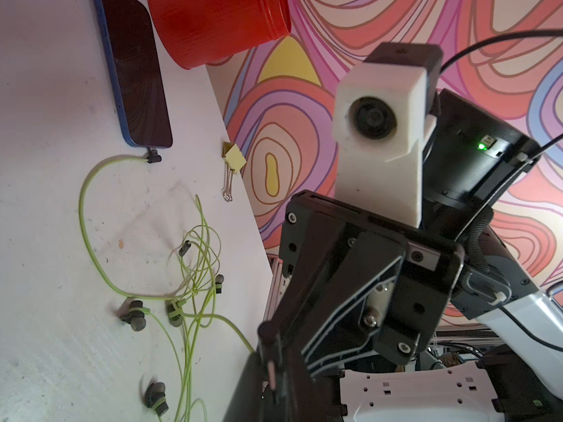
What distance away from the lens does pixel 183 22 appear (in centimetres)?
33.4

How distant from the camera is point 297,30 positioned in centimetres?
47.4

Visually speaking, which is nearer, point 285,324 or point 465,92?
point 285,324

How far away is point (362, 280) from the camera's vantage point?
0.422ft

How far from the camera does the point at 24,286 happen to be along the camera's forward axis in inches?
6.68

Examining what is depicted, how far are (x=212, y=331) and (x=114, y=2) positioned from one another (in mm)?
361

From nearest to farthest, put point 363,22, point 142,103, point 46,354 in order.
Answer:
point 46,354
point 142,103
point 363,22

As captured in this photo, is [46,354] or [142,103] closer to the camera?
[46,354]

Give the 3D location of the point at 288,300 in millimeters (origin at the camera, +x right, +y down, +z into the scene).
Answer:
(3, 37, 125)

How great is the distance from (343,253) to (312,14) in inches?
17.54

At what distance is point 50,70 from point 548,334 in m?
0.473

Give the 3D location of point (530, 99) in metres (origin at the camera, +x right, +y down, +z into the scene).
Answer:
(0.412, -0.173, 0.478)

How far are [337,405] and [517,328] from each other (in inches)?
9.57

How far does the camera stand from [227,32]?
34.1cm

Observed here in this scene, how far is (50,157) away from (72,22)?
0.115 metres

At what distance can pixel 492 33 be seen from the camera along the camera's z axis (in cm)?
44.4

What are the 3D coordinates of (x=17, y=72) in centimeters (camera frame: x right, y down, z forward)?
(-17.6, -8.7, 18.1)

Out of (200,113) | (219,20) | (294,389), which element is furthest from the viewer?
(200,113)

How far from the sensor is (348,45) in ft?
1.558

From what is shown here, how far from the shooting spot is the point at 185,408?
0.297 metres

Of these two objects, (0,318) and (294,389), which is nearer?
(294,389)

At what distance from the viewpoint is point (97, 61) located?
0.247 meters

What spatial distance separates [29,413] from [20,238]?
9.8 cm
